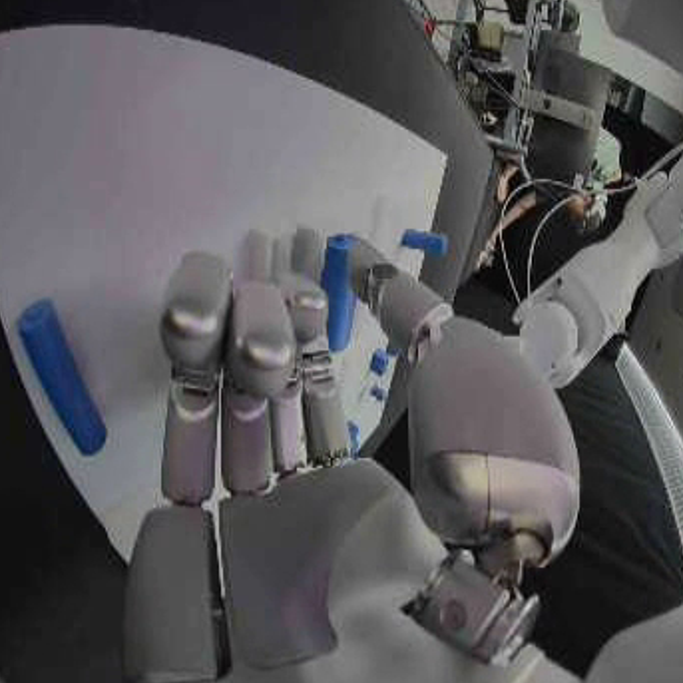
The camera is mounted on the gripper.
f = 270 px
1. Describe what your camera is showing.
A grey robotic hand with curled fingers is over a white surface with several blue objects on it, and there is equipment in the background.
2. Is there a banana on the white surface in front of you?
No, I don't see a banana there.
3. Say whether pixel (335, 229) is located less than 0.35 metres from the camera that shot this.
Yes
4. From this vantage point, how far off is pixel (399, 32)?
0.143 metres
5. Length of the straight line joining the blue cylinder at (337, 285) and pixel (208, 156)?
0.090 metres
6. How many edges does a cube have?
Twelve edges.
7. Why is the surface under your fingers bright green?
It's not green; it's white.
8. Which is nearer to us in this shot, pixel (233, 32) or the blue cylinder at (337, 285)?
Pixel (233, 32)
